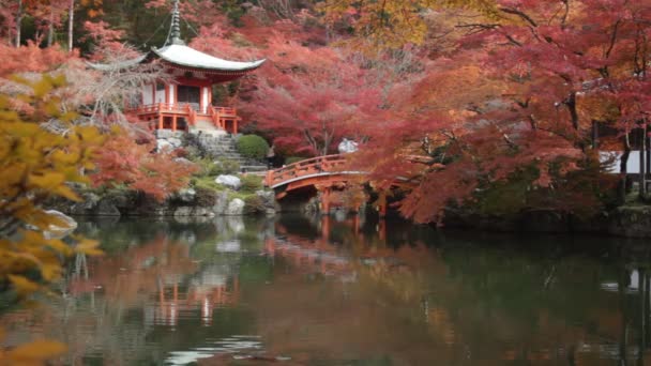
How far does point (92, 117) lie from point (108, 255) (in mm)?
4843

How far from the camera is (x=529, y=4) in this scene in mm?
11125

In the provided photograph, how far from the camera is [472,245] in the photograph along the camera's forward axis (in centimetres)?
1330

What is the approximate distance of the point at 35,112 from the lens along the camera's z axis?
1696 millimetres

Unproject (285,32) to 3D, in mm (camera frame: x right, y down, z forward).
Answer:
(-1667, -6247, 27172)

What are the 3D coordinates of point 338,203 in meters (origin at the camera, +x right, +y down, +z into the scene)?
(0.49, 0.77, 24.17)

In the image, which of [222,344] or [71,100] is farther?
[71,100]

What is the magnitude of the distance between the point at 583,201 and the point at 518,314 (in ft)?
21.4

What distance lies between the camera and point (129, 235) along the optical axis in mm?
14398

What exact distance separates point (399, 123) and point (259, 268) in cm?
462

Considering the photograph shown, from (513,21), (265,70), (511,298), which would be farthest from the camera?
(265,70)

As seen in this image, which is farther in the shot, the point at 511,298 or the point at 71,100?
the point at 71,100

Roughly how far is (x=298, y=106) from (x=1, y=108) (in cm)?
1993

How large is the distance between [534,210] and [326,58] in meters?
10.7

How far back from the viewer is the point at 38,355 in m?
1.23

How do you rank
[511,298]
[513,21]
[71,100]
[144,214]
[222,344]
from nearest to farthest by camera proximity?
[222,344] → [511,298] → [513,21] → [71,100] → [144,214]

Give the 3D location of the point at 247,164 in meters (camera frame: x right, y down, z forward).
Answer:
(-2.82, -0.68, 23.81)

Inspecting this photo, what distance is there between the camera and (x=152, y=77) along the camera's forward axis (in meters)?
20.0

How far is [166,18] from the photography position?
28.2 meters

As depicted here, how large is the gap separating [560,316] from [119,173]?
11.8 m

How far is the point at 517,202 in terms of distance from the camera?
44.4 feet

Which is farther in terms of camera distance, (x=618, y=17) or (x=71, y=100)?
(x=71, y=100)

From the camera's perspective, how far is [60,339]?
579 cm
